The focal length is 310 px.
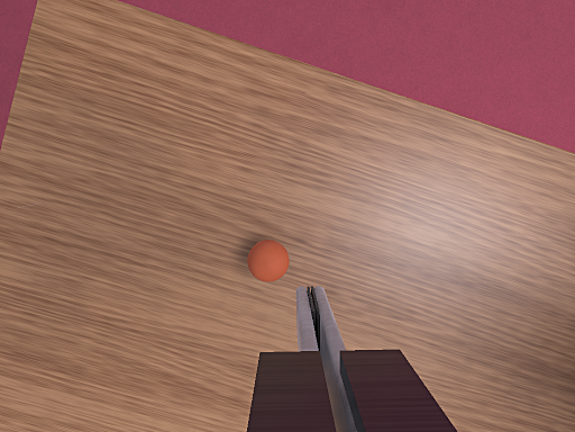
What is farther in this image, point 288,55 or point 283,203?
point 288,55

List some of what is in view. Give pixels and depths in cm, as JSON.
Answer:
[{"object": "ball", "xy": [267, 260], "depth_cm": 27.4}]

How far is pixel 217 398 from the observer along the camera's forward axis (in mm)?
323

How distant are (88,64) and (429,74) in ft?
3.56

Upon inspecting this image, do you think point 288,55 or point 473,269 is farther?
point 288,55

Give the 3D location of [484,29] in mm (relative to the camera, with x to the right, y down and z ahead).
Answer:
(679, -640, 1058)

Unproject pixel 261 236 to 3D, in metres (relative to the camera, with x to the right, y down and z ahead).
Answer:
(-0.027, 0.021, 0.312)

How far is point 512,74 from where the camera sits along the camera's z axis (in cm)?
107.2

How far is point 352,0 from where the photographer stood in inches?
40.95

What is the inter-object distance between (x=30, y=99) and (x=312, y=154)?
0.28 m

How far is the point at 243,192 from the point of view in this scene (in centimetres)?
30.8

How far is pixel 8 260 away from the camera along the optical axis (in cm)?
30.7

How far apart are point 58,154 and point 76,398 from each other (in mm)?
250

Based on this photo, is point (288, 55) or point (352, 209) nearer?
point (352, 209)

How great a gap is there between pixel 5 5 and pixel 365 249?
1.43m

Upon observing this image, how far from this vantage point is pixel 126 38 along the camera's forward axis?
294 mm

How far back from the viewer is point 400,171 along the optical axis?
0.31 m

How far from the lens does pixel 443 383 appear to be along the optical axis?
1.076 ft
